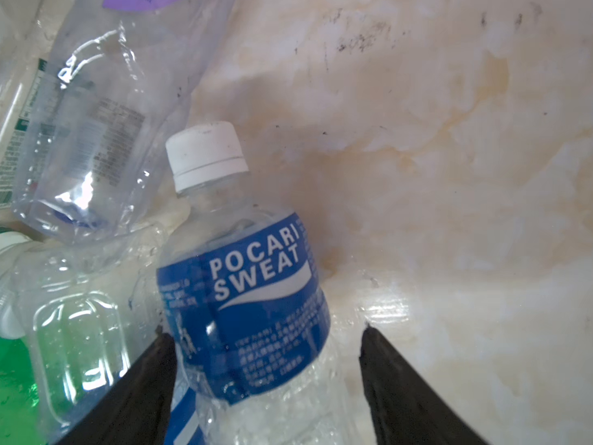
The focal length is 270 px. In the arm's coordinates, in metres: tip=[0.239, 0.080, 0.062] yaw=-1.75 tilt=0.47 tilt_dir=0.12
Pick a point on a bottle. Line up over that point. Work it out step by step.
Bottle: pixel (236, 272)
Going straight down, the gripper lands at: (271, 347)
Error right in the image ≈ -0.012 m
Error up in the image ≈ 0.024 m
Image right, in the arm's axes = (cos(yaw), sin(yaw)) = (cos(-1.75), sin(-1.75)) = (-0.178, -0.984)
Image up, in the arm's axes = (-sin(yaw), cos(yaw)) = (0.984, -0.178)
Move = error right × image right + error up × image up = -0.012 × (-0.178, -0.984) + 0.024 × (0.984, -0.178) = (0.026, 0.008) m
Target = tip + move = (0.239, 0.080) + (0.026, 0.008) = (0.265, 0.088) m
Length of the move = √(0.026² + 0.008²) = 0.027 m
Lined up before the move (within 0.02 m)? 0.027 ≥ 0.02, so no
